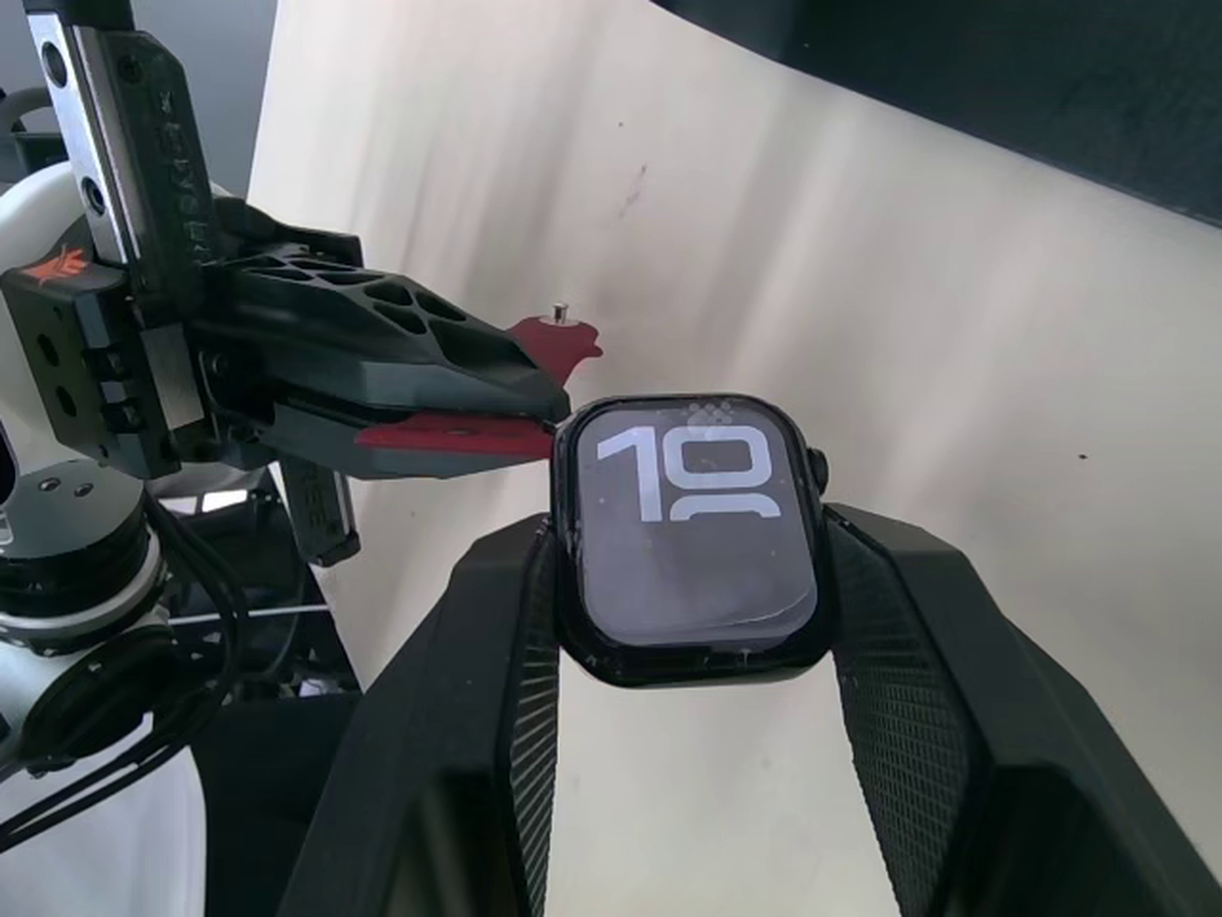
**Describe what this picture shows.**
A gripper's dark jaws hold a strapless smartwatch over a pale surface, while another black robot gripper with red parts reaches in from the left.

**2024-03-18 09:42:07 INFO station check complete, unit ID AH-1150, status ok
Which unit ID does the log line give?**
The unit ID in the log line is AH-1150.

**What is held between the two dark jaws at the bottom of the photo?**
a smartwatch without a strap

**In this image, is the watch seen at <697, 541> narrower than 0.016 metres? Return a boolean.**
False

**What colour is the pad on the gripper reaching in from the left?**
dark red

